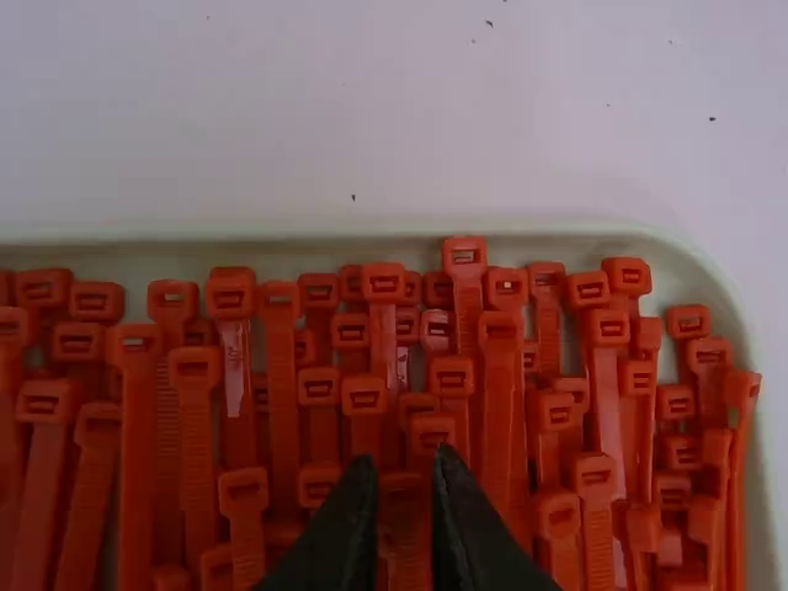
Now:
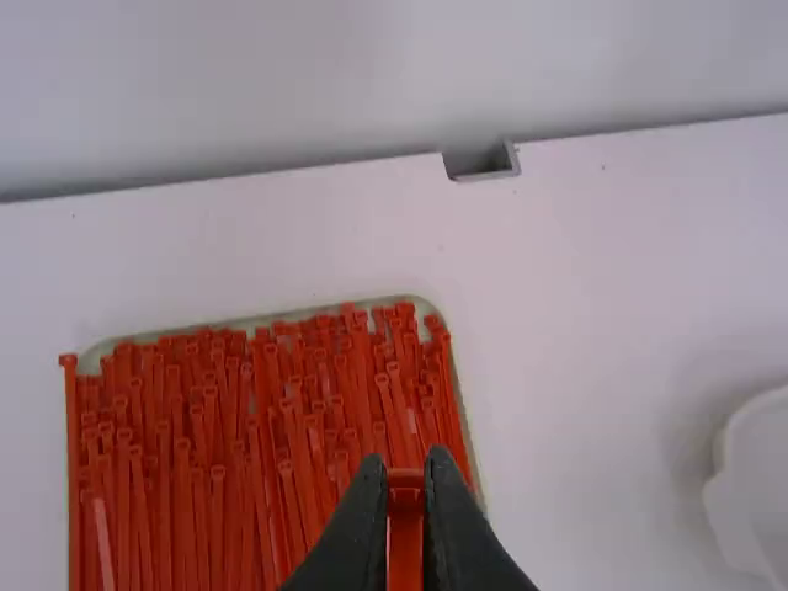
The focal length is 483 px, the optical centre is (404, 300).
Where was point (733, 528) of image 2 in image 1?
out of view
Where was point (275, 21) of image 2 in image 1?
out of view
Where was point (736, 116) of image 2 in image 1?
out of view
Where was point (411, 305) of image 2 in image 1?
[647, 273]
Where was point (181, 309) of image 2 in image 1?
out of view
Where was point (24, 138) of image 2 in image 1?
out of view
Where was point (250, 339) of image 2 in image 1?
[131, 316]
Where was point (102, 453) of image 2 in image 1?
out of view
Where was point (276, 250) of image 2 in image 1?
[254, 43]
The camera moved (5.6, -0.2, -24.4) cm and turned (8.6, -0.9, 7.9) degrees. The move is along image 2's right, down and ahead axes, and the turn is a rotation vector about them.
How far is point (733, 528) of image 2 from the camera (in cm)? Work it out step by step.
Match in image 1: out of view, so can't triangulate
Estimated depth ≈ 30.9 cm
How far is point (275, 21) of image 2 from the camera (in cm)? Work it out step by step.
Match in image 1: out of view, so can't triangulate
Estimated depth ≈ 28.7 cm
